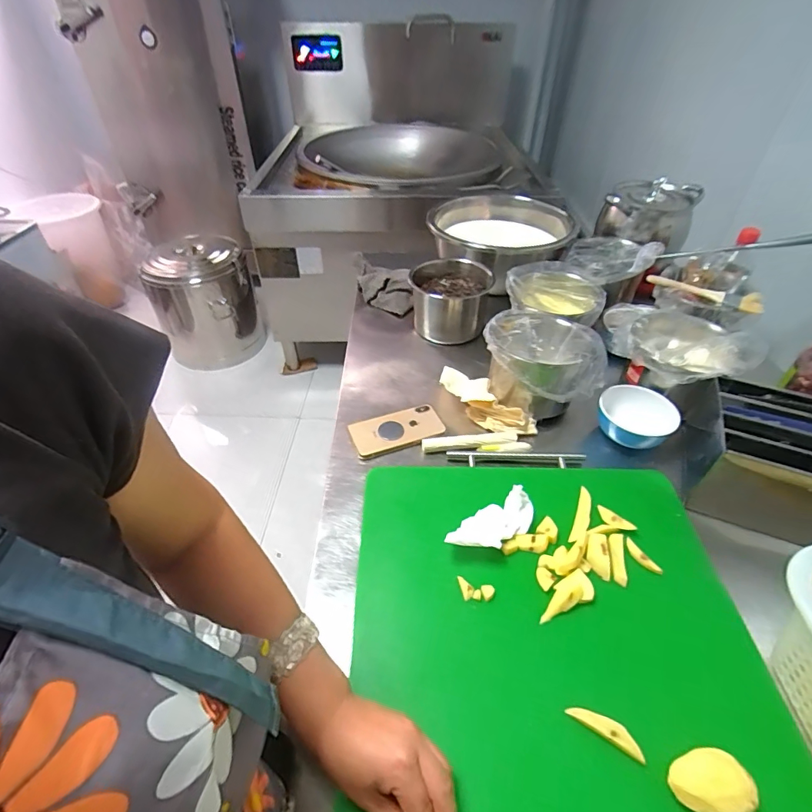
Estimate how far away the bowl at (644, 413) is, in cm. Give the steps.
Opposite edges: (598, 416), (681, 417)
Physical size across the line of sight: about 12.4 cm
Size in pixels = sqrt((681 - 598)^2 + (417 - 416)^2) = 83 px
Focal length: about 440 px
Depth = focal length * physical size / size in pixels = 440 * 12.4 / 83 = 65.7 cm
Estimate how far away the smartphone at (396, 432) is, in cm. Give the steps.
Opposite edges: (352, 444), (439, 417)
Physical size across the line of sight: about 14.2 cm
Size in pixels = sqrt((439 - 352)^2 + (444 - 417)^2) = 91 px
Depth = focal length * physical size / size in pixels = 440 * 14.2 / 91 = 68.7 cm
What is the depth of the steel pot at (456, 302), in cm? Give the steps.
Opposite edges: (451, 258), (451, 345)
Physical size across the line of sight: about 17.7 cm
Size in pixels = 345 - 258 = 87 px
Depth = focal length * physical size / size in pixels = 440 * 17.7 / 87 = 89.5 cm
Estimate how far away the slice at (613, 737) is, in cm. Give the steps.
Opposite edges: (566, 709), (646, 762)
Physical size across the line of sight: about 8.7 cm
Size in pixels = sqrt((646 - 566)^2 + (762 - 709)^2) = 96 px
Depth = focal length * physical size / size in pixels = 440 * 8.7 / 96 = 39.9 cm
